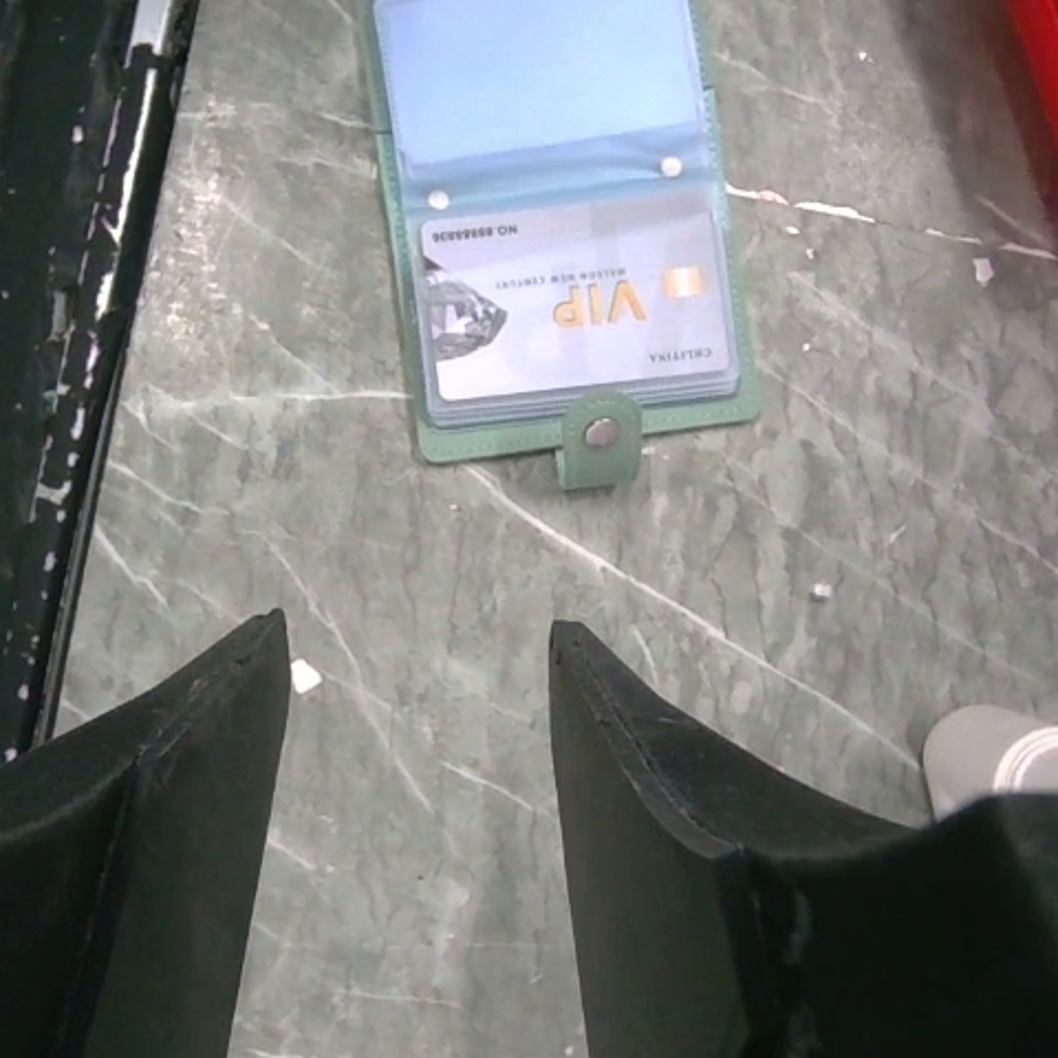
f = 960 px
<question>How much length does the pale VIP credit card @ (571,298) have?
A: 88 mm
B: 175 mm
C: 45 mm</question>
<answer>A</answer>
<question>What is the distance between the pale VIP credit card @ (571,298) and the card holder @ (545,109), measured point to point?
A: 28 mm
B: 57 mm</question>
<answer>B</answer>
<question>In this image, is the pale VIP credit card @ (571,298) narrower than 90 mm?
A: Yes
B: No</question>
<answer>A</answer>
